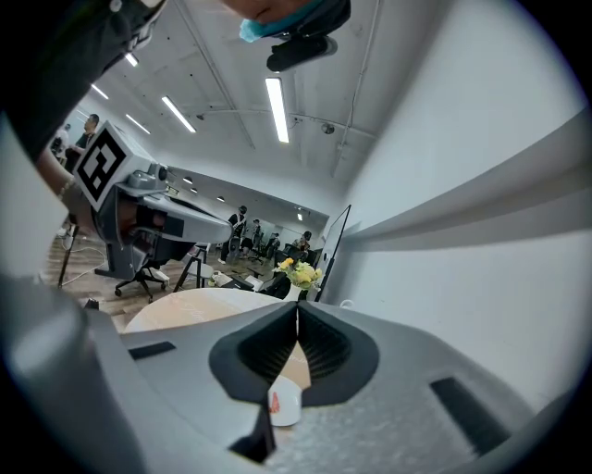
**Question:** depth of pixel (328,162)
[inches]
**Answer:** approx. 118.3 inches

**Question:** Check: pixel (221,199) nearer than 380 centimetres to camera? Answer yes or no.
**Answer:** no

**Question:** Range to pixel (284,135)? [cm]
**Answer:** approx. 215.3 centimetres

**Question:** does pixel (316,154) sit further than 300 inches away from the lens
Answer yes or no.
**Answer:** no

